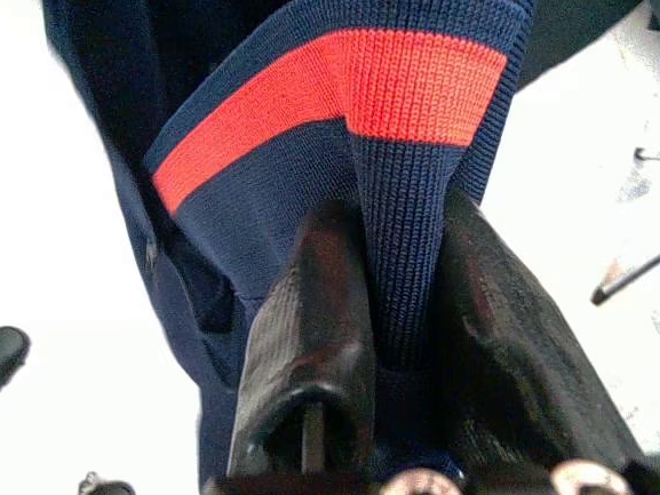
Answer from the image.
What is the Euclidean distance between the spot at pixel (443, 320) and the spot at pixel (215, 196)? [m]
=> Around 0.091 m.
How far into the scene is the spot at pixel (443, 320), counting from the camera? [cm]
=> Around 6.5 cm.
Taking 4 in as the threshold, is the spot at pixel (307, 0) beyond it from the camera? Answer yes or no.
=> No.
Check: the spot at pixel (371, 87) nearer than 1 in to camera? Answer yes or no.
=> No.
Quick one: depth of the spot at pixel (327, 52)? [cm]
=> Around 7.5 cm.
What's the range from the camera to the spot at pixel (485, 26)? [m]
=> Around 0.061 m.
